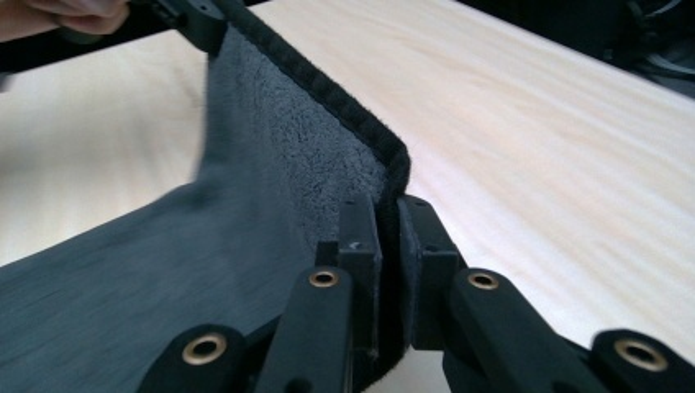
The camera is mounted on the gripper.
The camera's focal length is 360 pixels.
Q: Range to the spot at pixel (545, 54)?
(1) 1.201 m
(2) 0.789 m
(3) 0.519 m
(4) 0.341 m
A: 4
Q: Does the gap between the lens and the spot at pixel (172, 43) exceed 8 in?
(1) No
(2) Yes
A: 2
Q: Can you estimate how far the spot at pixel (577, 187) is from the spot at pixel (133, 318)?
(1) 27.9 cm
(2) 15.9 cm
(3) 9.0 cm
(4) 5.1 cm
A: 1
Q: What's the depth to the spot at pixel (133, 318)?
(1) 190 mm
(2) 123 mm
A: 1
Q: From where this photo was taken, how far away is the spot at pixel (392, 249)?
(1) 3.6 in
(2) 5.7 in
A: 1
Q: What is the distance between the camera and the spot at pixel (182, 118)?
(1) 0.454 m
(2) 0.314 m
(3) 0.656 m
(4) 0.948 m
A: 2
